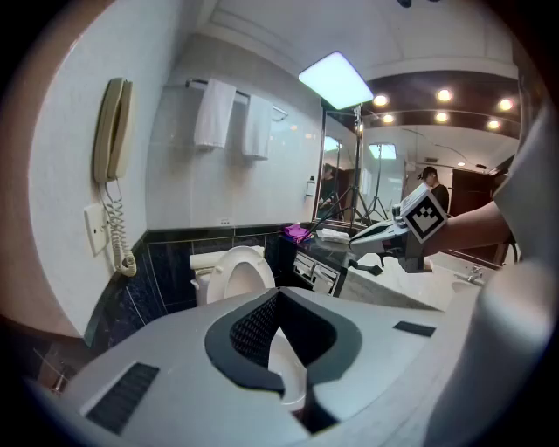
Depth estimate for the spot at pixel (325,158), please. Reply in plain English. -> Looking through the camera, the spot at pixel (325,158) is about 1097mm away.
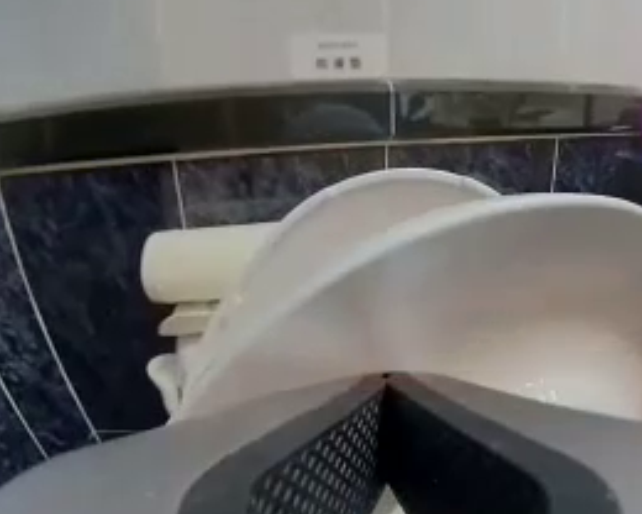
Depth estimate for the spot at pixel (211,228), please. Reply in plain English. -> Looking through the camera, the spot at pixel (211,228) is about 388mm away.
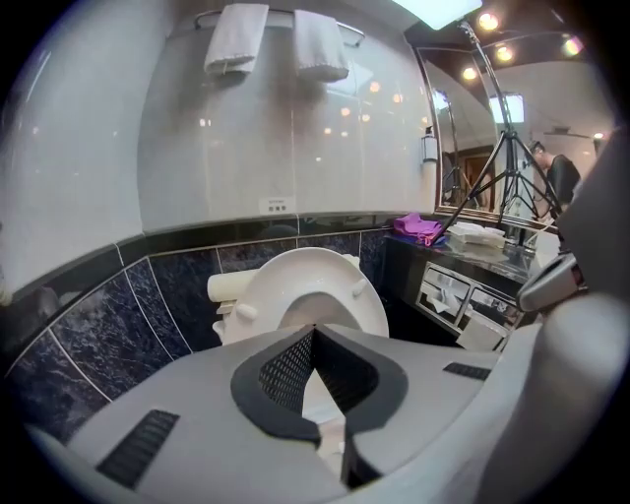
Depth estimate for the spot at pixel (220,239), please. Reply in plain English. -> Looking through the camera, the spot at pixel (220,239) is about 369mm away.
